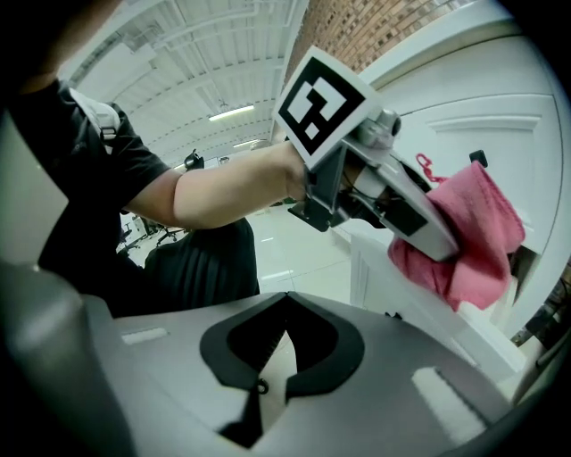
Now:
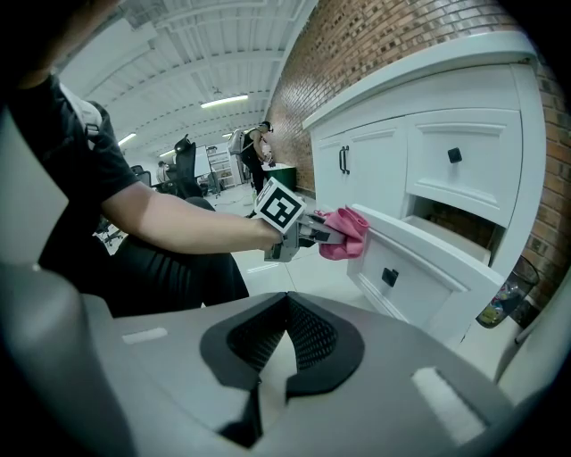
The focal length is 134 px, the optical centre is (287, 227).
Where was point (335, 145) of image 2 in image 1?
hidden
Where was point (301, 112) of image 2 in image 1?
hidden
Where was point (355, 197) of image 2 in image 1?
hidden
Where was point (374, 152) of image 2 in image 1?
hidden
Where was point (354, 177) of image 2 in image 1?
hidden
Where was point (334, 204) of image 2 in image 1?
hidden
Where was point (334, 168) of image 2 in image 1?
hidden
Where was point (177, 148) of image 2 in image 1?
[186, 162]
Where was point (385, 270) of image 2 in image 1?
[387, 314]
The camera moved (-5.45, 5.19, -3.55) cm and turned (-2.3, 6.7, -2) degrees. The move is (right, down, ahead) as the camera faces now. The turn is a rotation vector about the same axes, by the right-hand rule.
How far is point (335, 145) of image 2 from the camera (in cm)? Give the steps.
In image 1: hidden, so can't triangulate
Depth by eye ≈ 59.1 cm
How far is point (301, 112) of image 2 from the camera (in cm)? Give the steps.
In image 1: hidden, so can't triangulate
Depth by eye ≈ 167.7 cm
